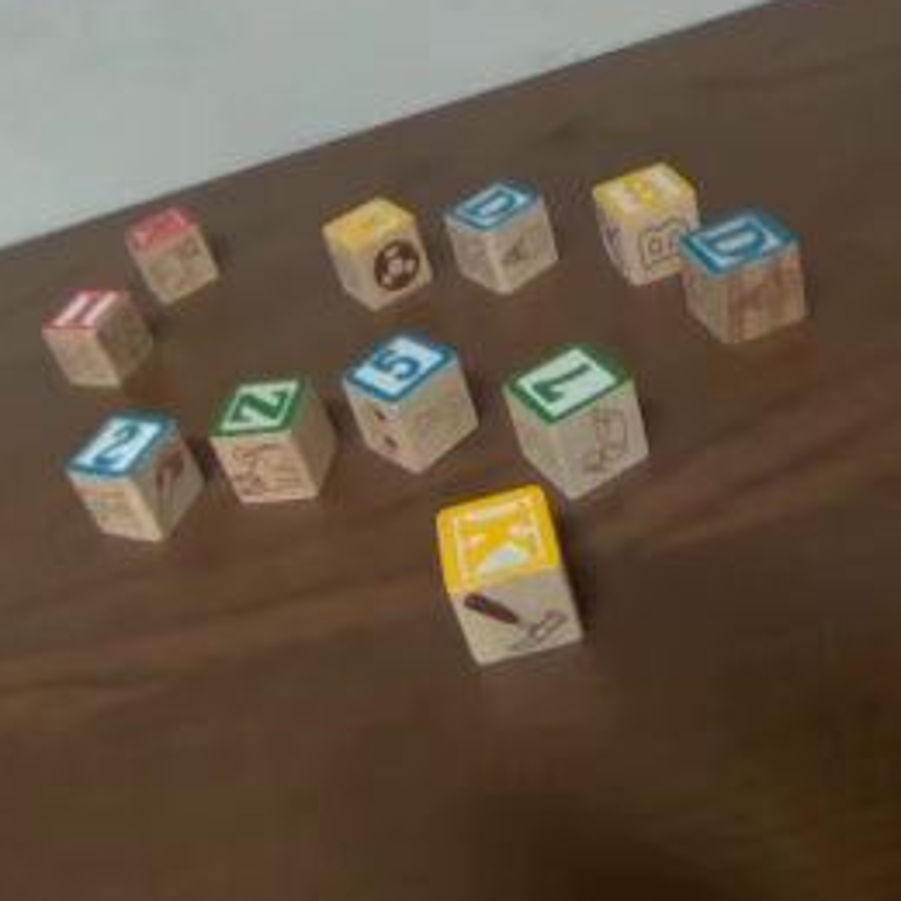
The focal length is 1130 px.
(1) depth of the yellow-topped cube at (507, 590)
Report lengths in inches.
Solution: 11.3 inches.
(2) How wide must the gripper open to fit around the yellow-topped cube at (507, 590)? Report lengths in inches.
Solution: 1.2 inches.
